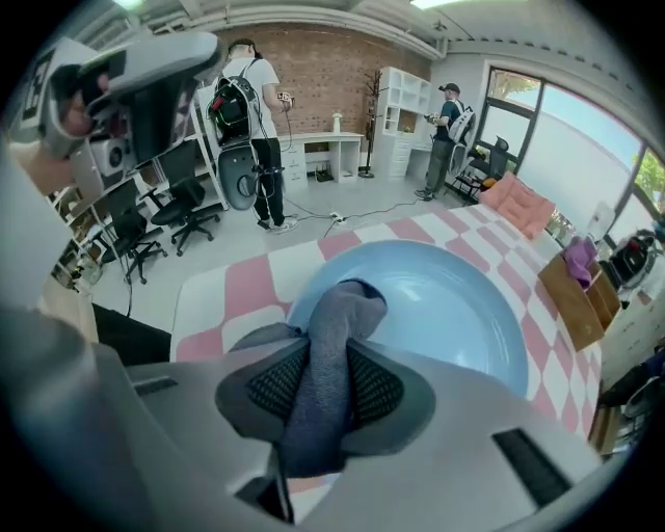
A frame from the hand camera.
Input: Estimate how far the light blue plate at (x=462, y=313) lies from the point at (x=375, y=260) in the physical scene.
Output: roughly 5.1 inches
Input: I'd like to know the distance between the point at (x=240, y=223) and the point at (x=325, y=130).
Output: roughly 80.4 inches
Input: Estimate the true distance between the point at (x=365, y=120) and the point at (x=475, y=285).
Output: roughly 129.2 inches
Input: Let me know the depth of the light blue plate at (x=462, y=313).
Output: roughly 6.0 inches
